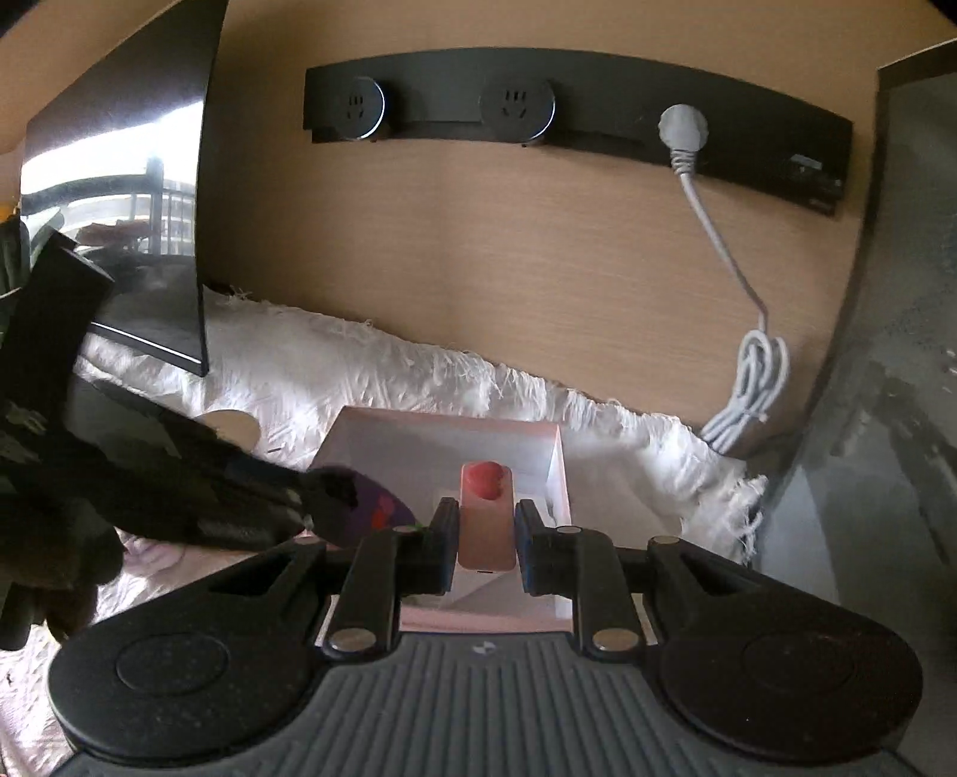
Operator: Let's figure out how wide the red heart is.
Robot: The red heart: about 1.1 cm.
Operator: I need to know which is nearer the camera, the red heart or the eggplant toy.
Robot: It's the red heart.
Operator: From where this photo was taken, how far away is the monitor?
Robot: About 32.7 cm from the camera.
